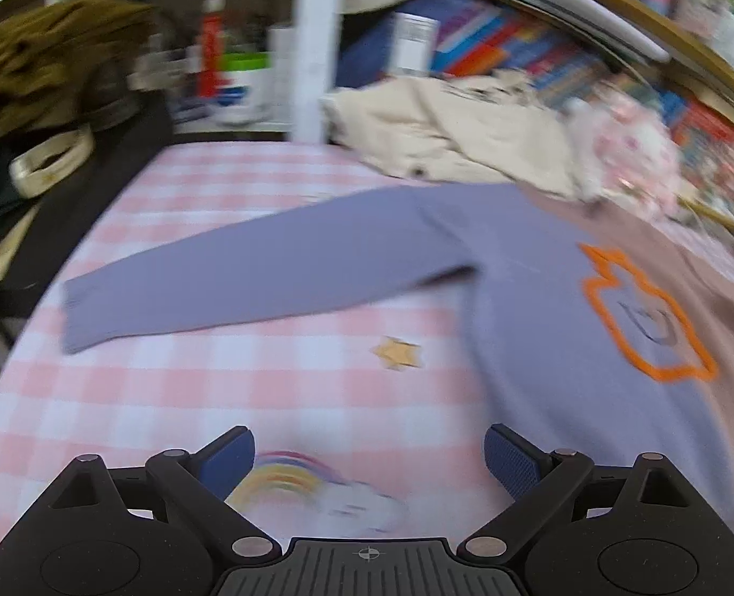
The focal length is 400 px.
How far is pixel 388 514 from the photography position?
0.166m

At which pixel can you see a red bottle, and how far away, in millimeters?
[211, 46], 404 millimeters

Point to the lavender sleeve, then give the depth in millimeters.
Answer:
(241, 275), 273 millimeters

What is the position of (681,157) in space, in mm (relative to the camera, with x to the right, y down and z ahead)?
(605, -291, 561)

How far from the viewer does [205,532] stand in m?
0.060

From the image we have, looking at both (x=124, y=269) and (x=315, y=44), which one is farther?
(x=315, y=44)

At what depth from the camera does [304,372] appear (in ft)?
0.730

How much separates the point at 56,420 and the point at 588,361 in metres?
0.345

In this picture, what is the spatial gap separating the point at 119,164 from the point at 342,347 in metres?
0.319

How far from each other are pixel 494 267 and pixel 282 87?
0.400 m

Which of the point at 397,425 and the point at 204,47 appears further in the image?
the point at 204,47

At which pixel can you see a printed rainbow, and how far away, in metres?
[290,477], 0.174 metres

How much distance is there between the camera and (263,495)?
165 millimetres

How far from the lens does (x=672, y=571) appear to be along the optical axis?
0.126 feet

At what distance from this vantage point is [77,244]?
0.931 feet

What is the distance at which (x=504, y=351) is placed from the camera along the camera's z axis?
245 millimetres

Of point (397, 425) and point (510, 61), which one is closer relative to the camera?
point (397, 425)

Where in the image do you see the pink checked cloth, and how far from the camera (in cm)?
(199, 387), 20.4 cm

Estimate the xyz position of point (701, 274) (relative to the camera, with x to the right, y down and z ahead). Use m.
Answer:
(0.465, -0.046, 0.411)

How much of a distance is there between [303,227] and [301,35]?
261 millimetres

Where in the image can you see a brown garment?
[38,56]

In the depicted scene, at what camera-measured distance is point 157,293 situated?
9.85 inches
